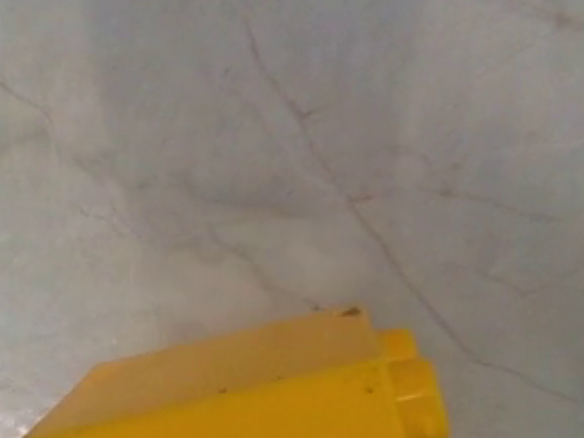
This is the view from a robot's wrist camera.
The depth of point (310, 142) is 12 centimeters.
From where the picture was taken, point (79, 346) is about 12 centimeters away.
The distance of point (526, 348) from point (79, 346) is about 7 centimeters.
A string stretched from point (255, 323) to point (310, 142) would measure 3 centimeters.
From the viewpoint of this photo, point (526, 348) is 12 centimeters away.
